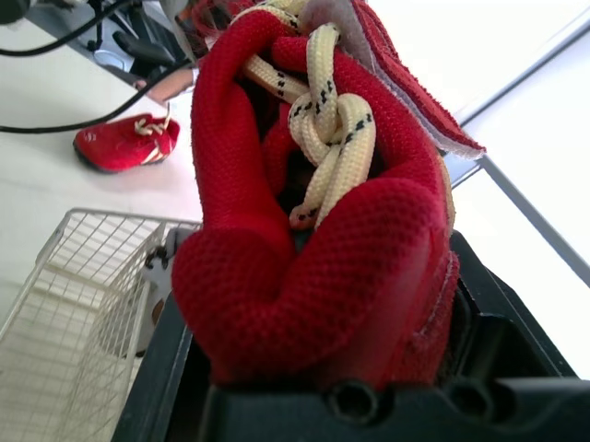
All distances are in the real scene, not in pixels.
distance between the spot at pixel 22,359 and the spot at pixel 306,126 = 342 mm.
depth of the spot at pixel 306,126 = 69 mm.
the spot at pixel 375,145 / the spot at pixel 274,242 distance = 25 mm.
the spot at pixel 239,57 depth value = 73 mm.
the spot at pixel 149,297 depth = 251 mm.
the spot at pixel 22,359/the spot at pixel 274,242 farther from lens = The spot at pixel 22,359.
